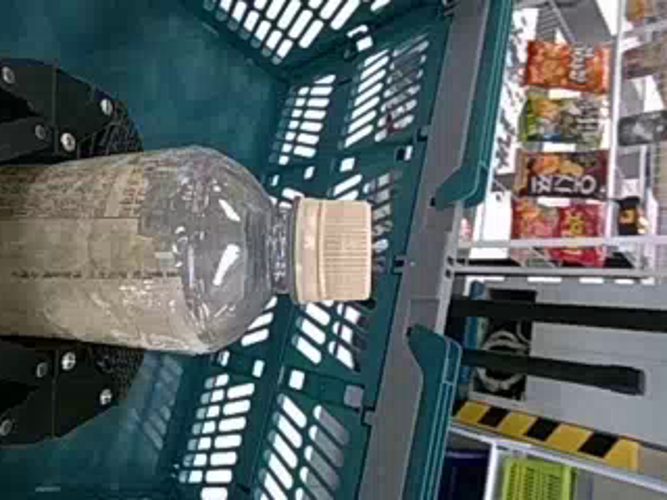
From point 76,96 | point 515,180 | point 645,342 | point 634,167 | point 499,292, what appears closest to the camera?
point 76,96

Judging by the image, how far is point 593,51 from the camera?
1.319 m

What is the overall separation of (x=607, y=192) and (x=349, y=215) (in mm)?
1021

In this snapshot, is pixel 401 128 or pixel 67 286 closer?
pixel 67 286

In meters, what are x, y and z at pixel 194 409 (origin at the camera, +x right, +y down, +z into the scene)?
(-0.124, 0.143, 0.398)

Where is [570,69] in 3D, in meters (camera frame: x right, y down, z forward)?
(0.674, -0.516, 1.322)

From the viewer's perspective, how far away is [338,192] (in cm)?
36.3

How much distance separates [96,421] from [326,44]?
1.270 feet

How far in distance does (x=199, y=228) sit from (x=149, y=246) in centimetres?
1.4

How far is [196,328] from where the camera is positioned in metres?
0.125

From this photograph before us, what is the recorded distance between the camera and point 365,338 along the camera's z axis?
29.6cm

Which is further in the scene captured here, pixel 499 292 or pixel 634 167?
pixel 499 292

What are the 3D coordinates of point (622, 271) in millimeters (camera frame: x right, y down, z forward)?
(722, 55, 1169)

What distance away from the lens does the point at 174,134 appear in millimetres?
398

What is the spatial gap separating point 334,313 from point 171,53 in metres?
0.274

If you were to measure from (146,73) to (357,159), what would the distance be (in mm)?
196

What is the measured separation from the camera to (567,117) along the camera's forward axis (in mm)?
1294

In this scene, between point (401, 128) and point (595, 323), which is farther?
point (595, 323)

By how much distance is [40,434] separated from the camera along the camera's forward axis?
12.2 cm

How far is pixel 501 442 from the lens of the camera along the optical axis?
158.0 centimetres

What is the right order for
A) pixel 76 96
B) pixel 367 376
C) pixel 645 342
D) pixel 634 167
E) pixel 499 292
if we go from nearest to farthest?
pixel 76 96, pixel 367 376, pixel 634 167, pixel 645 342, pixel 499 292

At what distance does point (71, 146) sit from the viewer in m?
0.140

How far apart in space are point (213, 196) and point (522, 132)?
54.16 inches
